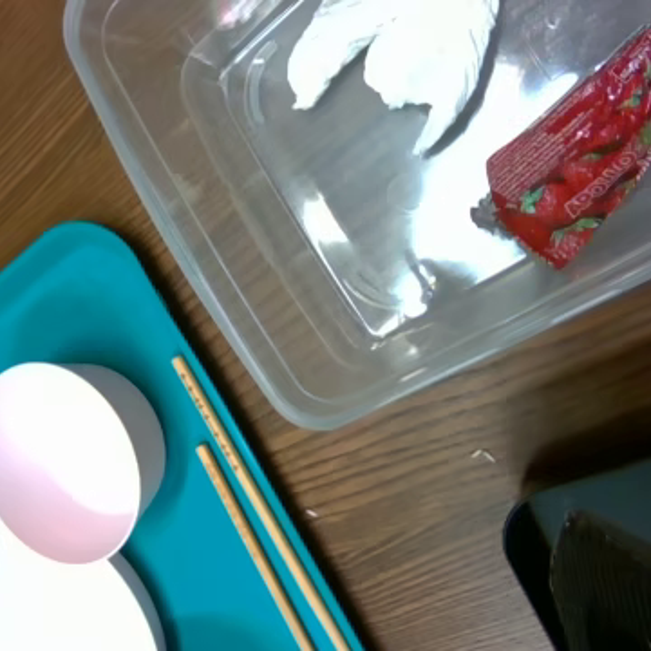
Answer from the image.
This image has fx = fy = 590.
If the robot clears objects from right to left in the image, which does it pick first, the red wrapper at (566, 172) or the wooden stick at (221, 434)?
the red wrapper
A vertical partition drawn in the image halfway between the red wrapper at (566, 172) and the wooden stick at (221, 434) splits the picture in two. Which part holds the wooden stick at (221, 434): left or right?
left
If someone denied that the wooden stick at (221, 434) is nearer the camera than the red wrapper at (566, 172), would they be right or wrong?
right
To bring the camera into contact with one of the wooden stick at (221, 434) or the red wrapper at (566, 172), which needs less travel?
the red wrapper
